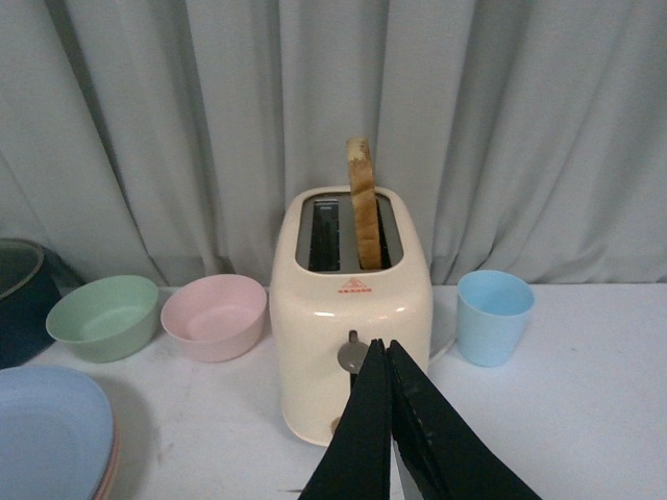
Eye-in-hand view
Q1. How much farther than point 326,374 is point 545,386 from the camera?
A1. 4.5 inches

Q2. How much farther than the cream toaster at 351,314 is point 188,276 from the camera?
A2. 10.2 inches

Q3. How much farther than point 478,36 is point 499,371 from the camera?
A3. 2.6 inches

Q4. How far into the scene is point 162,253, counting from the camera?
A4. 20.3 inches

Q5. Where along the depth axis is point 81,324, counting from the camera?
A5. 19.0 inches

Q6. Checking: how far is point 545,386 from the cream toaster at 351,314?
A6. 10.3 inches

Q7. how far away is point 81,324 from point 188,276
A7. 5.2 inches

